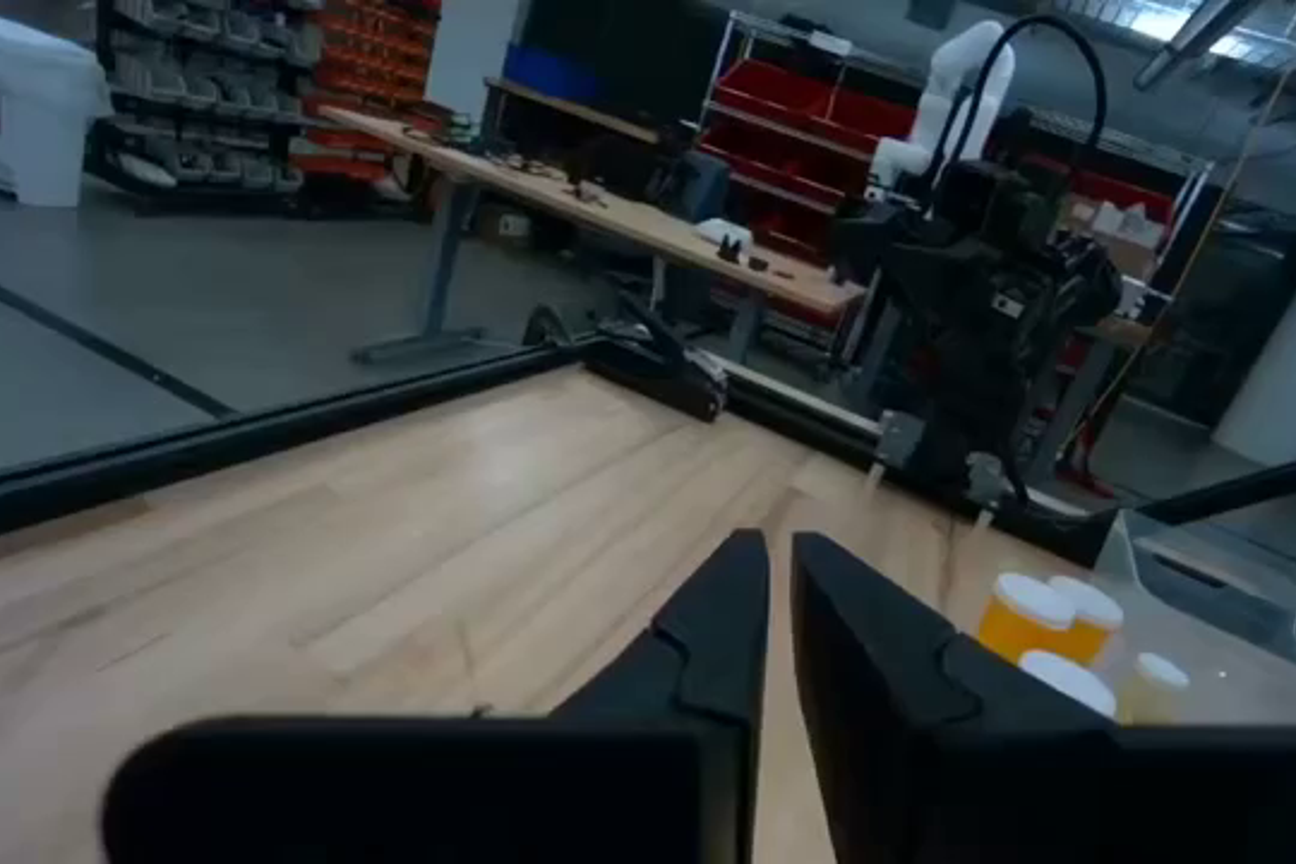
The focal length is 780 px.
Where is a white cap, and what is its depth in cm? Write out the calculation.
Pixel: (1023, 591)
Edges: (996, 581), (1071, 618)
Apparent span = √((1071 − 996)² + (618 − 581)²) = 84 px
Physical span ≈ 4.5 cm
Depth = focal length × physical span / apparent span = 780 × 4.5 / 84 = 41.8 cm
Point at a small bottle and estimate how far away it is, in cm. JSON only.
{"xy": [1155, 685], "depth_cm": 42.0}
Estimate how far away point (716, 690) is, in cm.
6.3
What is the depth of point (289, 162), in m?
3.907
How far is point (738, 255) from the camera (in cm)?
237.2
